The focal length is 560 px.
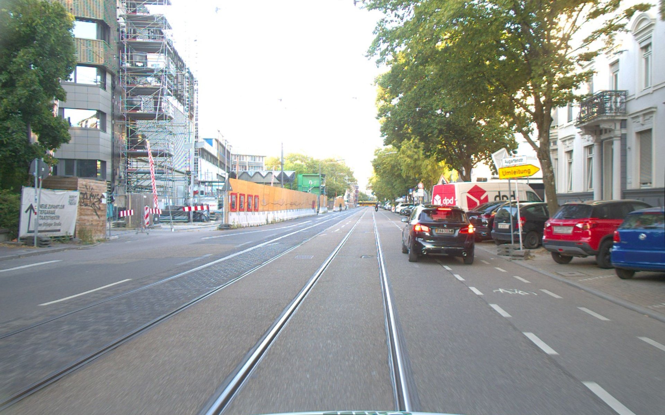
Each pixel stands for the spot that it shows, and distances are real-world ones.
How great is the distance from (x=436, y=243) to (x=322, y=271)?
12.1 feet

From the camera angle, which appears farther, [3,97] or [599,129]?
[599,129]

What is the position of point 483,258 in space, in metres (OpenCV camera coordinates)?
(4.34, 1.55, 16.67)

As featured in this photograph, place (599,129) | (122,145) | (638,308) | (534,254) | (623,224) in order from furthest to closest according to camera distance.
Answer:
1. (122,145)
2. (599,129)
3. (534,254)
4. (623,224)
5. (638,308)

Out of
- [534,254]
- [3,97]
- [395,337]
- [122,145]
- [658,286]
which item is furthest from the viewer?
[122,145]

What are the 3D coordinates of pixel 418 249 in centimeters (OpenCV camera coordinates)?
(220, 118, 1530)

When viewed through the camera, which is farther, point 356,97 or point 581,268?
point 356,97

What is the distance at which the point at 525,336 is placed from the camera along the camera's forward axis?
258 inches

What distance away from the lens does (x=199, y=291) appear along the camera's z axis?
32.1ft

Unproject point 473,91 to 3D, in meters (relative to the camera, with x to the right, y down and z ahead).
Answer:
(5.01, -3.97, 20.68)

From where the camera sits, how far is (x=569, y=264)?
1423cm

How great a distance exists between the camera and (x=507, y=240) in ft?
69.6

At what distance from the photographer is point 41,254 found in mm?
18526

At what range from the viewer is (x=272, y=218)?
47101 mm

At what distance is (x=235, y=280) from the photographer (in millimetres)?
11412

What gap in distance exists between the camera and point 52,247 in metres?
20.0

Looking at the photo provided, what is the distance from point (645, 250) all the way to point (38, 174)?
18.4 m

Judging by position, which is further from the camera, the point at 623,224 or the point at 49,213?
the point at 49,213

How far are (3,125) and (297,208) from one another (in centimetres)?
4500

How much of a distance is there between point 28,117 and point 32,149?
3.86 ft

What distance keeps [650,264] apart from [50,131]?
66.5 ft

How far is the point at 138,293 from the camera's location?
9.58 meters

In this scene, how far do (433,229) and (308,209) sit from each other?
6076 cm
